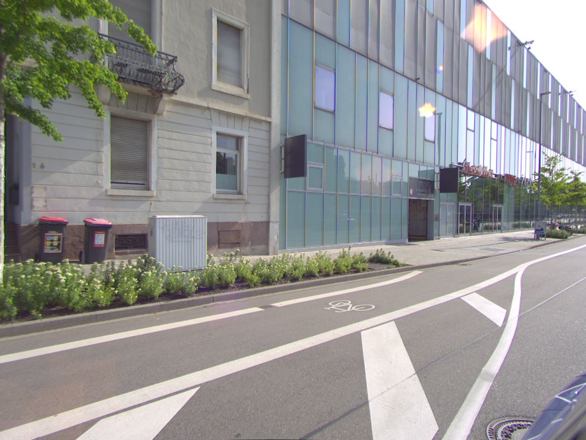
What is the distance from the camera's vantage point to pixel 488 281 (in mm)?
9301

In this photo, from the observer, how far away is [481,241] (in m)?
22.4

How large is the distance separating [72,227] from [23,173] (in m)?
1.60

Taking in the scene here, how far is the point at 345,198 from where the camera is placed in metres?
17.2

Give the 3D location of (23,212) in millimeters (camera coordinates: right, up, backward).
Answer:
(-6394, 175, -8307)

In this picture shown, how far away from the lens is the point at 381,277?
32.4 feet

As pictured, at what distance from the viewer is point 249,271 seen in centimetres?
881

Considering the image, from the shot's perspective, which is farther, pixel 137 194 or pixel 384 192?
pixel 384 192

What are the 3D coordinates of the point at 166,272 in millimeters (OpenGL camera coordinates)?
(-2282, -902, -6445)

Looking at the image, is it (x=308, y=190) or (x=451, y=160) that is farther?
(x=451, y=160)

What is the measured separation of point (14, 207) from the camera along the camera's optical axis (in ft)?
29.7

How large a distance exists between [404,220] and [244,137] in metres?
11.8

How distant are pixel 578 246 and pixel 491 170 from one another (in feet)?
32.1

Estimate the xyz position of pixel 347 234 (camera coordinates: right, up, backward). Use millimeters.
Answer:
(2568, -642, -17352)

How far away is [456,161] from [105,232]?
23.5 m

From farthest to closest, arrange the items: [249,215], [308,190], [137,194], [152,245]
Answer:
[308,190] → [249,215] → [137,194] → [152,245]

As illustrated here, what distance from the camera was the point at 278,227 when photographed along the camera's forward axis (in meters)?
13.9

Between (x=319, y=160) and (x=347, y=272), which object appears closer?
(x=347, y=272)

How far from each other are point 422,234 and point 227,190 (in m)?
16.3

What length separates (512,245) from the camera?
21398 millimetres

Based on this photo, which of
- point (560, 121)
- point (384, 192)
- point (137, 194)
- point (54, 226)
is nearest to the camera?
point (54, 226)

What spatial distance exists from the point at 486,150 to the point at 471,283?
24.2 metres

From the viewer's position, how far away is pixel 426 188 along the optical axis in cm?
2263
